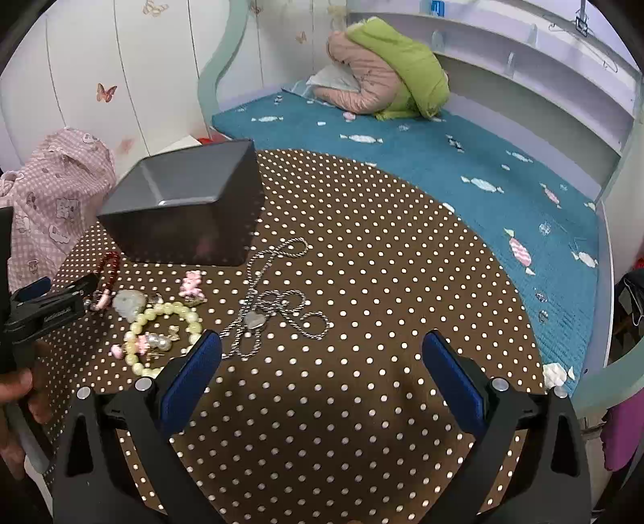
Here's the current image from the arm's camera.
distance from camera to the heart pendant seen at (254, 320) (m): 0.170
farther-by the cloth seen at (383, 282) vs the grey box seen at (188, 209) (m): 0.036
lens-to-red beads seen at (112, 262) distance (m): 0.208
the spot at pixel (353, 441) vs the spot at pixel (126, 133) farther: spot at pixel (126, 133)
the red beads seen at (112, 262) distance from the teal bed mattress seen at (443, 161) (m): 1.002
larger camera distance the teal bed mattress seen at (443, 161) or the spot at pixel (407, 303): teal bed mattress seen at (443, 161)
